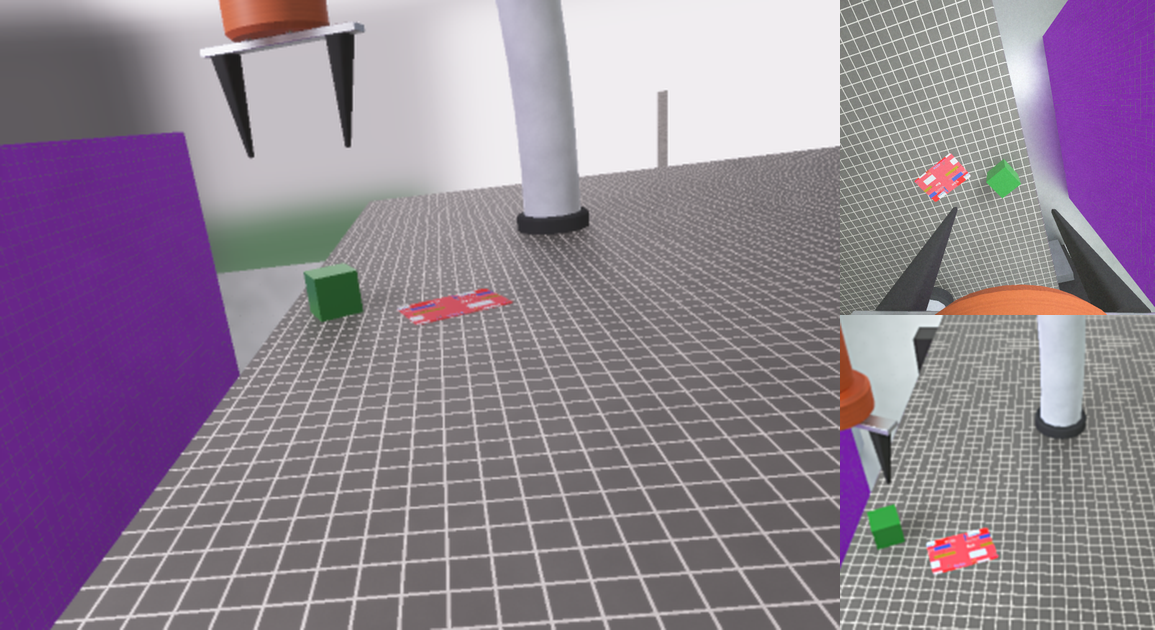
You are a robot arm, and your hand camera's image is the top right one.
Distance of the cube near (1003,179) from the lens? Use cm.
The depth is 24.5 cm.

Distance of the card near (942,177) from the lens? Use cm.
The depth is 28.3 cm.

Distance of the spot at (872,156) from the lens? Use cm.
The depth is 27.0 cm.

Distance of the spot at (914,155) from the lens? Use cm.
The depth is 27.1 cm.

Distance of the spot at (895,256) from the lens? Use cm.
The depth is 33.9 cm.

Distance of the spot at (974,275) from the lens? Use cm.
The depth is 35.9 cm.

